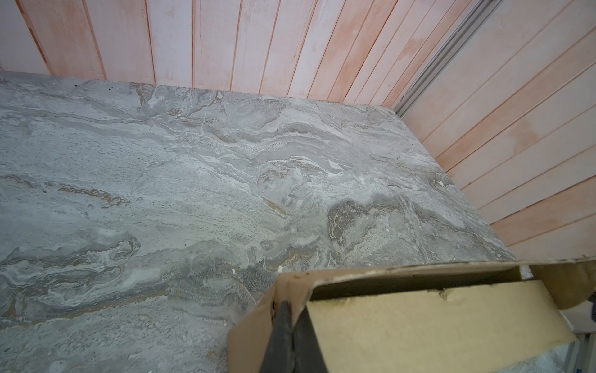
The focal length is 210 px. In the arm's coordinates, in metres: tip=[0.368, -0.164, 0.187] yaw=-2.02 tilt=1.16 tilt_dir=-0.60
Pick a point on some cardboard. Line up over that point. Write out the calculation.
Cardboard: at (295, 290)
Going straight down, the gripper lands at: (290, 313)
Gap right in the image ≈ -0.004 m
Gap up in the image ≈ 0.005 m
Image right, in the arm's axes = (cos(yaw), sin(yaw)) = (cos(-2.02), sin(-2.02)) = (-0.434, -0.901)
Image up, in the arm's axes = (-sin(yaw), cos(yaw)) = (0.901, -0.434)
Move = gap right * image right + gap up * image up = -0.004 * (-0.434, -0.901) + 0.005 * (0.901, -0.434) = (0.006, 0.001) m
New position = tip + move = (0.368, -0.164) + (0.006, 0.001) = (0.374, -0.163) m
Length of the move = sqrt(0.006^2 + 0.001^2) = 0.006 m
Lined up before moving (within 0.02 m)? 0.006 < 0.02, so yes
